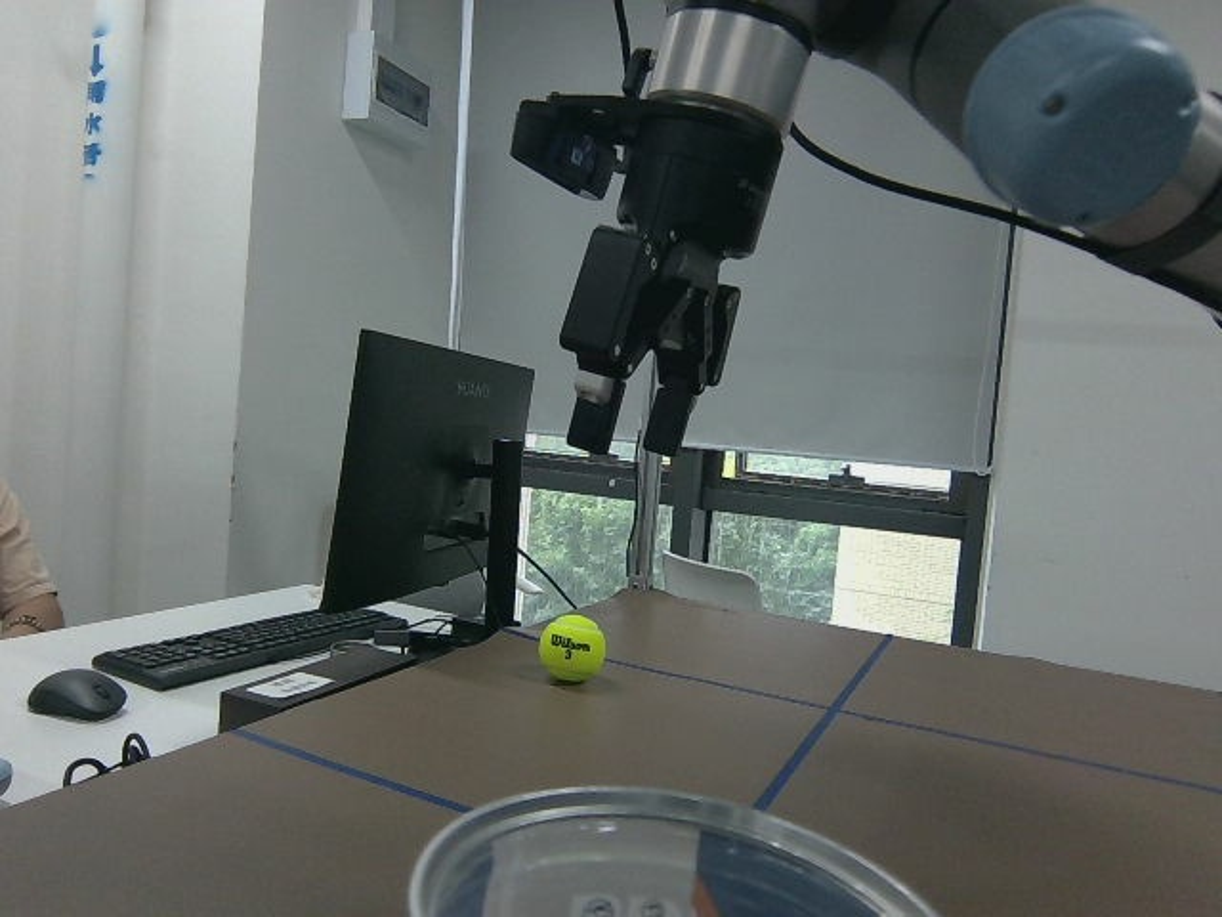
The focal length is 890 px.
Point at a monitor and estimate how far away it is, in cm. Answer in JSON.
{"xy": [430, 472], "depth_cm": 112.5}
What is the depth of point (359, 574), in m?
1.01
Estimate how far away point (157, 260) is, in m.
2.32
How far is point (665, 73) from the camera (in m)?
0.46
